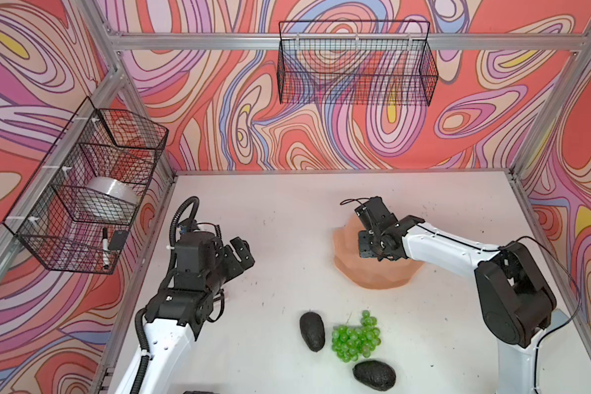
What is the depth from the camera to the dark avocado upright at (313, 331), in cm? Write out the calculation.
Real span ≈ 9.6 cm
Edges: (308, 310), (318, 352)
Span in the image = √((318 - 308)² + (352 - 310)²) = 43 px
Focal length ≈ 360 px
Depth = focal length × real span / span in the image = 360 × 9.6 / 43 = 80.4 cm
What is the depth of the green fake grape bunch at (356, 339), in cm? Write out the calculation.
Real span ≈ 11.4 cm
Edges: (334, 351), (377, 327)
Span in the image = √((377 - 334)² + (351 - 327)²) = 49 px
Depth = focal length × real span / span in the image = 360 × 11.4 / 49 = 83.8 cm
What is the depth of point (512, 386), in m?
0.619
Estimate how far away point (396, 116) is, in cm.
112.7
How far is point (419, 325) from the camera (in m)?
0.895
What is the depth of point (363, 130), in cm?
116.4
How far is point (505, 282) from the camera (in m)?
0.523
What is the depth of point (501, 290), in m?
0.517
